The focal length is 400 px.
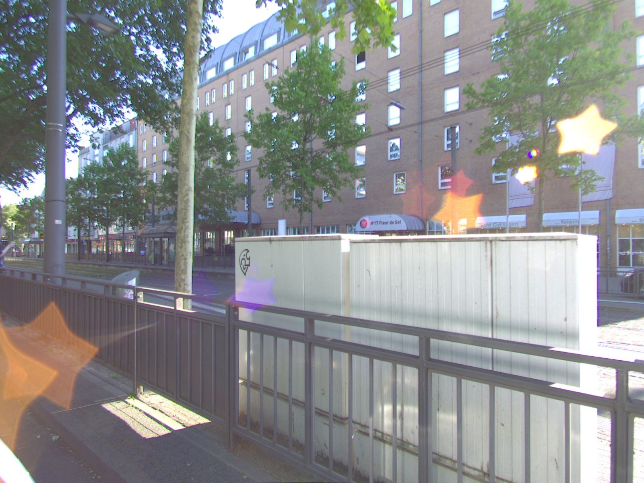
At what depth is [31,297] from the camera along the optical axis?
19.3 ft

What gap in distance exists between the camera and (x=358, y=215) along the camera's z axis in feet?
116

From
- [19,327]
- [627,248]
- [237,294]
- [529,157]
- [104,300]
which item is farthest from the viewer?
[627,248]

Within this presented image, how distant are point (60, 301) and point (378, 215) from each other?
30005mm

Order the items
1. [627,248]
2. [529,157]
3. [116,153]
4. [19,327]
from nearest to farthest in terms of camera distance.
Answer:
[19,327]
[529,157]
[627,248]
[116,153]

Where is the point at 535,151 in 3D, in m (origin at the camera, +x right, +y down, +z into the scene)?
(6.62, -2.73, 12.72)

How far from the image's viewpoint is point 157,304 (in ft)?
32.7

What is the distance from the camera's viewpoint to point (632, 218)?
22.7 metres

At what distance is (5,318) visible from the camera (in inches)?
296

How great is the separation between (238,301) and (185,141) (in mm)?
8894

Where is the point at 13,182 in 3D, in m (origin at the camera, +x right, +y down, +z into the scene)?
(-30.47, -5.65, 38.49)

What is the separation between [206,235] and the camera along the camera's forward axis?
51.2m

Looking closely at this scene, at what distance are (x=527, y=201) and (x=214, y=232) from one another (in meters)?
37.0

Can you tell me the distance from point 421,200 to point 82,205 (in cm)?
4520

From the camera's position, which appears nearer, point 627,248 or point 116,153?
point 627,248

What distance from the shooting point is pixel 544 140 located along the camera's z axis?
1366cm

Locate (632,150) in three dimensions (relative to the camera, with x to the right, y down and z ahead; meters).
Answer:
(17.26, -4.94, 23.05)

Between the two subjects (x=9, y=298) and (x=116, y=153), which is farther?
(x=116, y=153)

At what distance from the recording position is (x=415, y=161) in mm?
31652

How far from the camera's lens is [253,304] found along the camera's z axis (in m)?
11.6

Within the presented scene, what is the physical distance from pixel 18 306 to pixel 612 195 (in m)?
22.8

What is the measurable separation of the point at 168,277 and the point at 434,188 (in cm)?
1993

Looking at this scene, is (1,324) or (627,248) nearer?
(1,324)
